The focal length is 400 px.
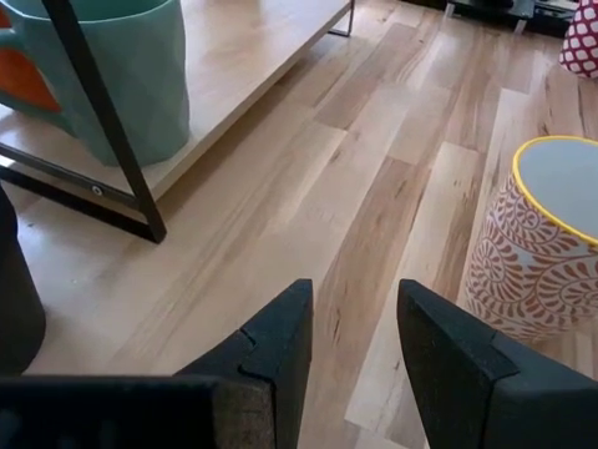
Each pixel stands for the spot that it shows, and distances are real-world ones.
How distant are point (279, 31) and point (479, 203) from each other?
0.899 feet

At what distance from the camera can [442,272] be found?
0.281 metres

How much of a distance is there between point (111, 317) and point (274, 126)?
0.736ft

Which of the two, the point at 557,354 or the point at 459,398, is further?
the point at 557,354

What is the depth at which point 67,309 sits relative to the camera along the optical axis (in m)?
0.253

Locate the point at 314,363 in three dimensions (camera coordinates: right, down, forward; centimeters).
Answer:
(0.9, 8.1, 23.4)

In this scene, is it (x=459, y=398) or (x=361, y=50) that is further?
(x=361, y=50)

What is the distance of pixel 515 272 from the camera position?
0.672 ft

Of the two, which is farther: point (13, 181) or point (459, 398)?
point (13, 181)

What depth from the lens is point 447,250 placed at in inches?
11.65

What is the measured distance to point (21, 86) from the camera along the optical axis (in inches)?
10.87

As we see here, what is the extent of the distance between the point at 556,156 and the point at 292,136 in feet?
0.743

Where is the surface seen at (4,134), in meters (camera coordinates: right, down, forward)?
(-0.204, -0.063, 0.291)

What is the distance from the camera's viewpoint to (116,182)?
0.864 ft

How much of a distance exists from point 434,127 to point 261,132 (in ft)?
0.571

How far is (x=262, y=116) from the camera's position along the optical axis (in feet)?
1.316

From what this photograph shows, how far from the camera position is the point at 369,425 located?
212mm

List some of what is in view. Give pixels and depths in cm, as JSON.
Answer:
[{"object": "teal mug", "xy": [110, 62], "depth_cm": 21.9}, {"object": "orange-leaf mug", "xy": [571, 237], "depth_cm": 17.0}, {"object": "shelf", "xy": [246, 75], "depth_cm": 36.5}]
